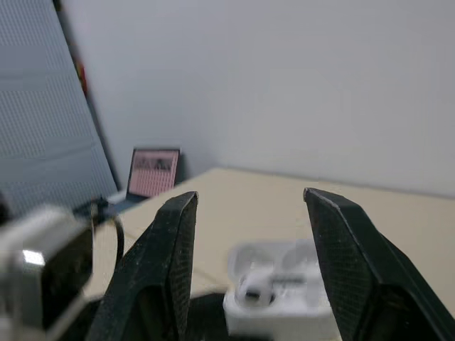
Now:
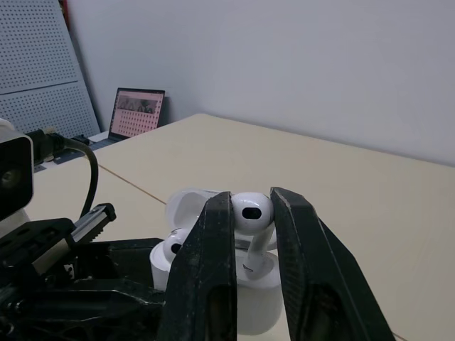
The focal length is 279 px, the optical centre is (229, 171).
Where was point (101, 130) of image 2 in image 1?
[118, 190]
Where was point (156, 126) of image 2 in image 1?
[173, 183]
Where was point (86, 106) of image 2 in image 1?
[103, 167]
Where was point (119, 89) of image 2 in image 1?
[135, 149]
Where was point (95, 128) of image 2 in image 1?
[113, 188]
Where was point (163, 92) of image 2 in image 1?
[178, 150]
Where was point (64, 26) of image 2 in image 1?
[83, 96]
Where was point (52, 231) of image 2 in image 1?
on the gripper
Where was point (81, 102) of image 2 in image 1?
[98, 164]
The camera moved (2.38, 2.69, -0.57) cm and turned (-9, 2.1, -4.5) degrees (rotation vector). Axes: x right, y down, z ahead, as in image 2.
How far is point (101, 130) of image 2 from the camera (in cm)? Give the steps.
In image 1: (118, 190)
Lens distortion: small
Without the rotation = (118, 190) rotated by (9, -2.1, 4.5) degrees = (106, 137)
Disparity in y = 137 − 130 = 7 px, too small to triangulate
Depth ≈ 126.1 cm
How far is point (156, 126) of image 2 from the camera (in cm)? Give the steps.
In image 1: (173, 183)
Lens distortion: small
Without the rotation = (173, 183) rotated by (9, -2.1, 4.5) degrees = (163, 134)
Disparity in y = 134 − 126 = 8 px, too small to triangulate
Depth ≈ 93.3 cm
